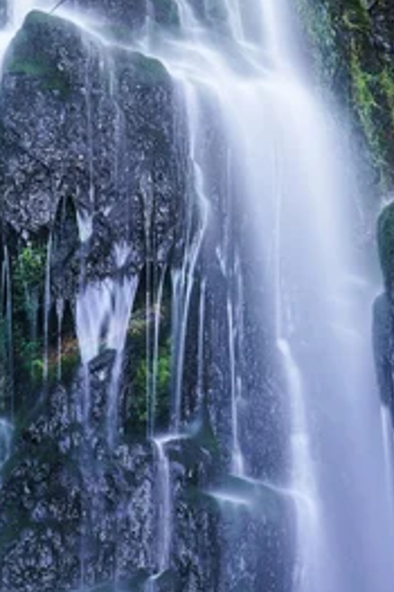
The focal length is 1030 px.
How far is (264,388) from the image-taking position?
21.1ft

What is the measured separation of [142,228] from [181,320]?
0.63 meters

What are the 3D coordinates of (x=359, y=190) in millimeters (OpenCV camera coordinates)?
(1219, -802, 7771)

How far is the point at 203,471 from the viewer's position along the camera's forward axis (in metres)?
5.91

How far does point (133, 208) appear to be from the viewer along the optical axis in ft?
21.0

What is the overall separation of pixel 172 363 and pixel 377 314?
4.54 ft

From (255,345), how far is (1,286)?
5.33 ft

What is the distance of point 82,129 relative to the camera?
641 centimetres

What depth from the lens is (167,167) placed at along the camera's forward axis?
6592 millimetres

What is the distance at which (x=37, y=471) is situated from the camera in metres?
5.71

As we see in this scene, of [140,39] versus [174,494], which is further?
[140,39]

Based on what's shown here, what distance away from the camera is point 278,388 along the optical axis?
21.3 feet

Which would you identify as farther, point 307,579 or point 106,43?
point 106,43

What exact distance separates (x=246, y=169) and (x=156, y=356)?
1.63m

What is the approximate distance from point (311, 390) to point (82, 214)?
5.92 feet

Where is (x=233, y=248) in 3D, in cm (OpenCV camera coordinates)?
(23, -31, 671)

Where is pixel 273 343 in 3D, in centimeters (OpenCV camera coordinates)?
(48, 29, 661)

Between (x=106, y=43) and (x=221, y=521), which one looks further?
(x=106, y=43)

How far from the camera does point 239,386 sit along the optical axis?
6.38 meters

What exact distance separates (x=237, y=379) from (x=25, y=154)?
6.24ft

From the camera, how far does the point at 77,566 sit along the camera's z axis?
5.59 metres
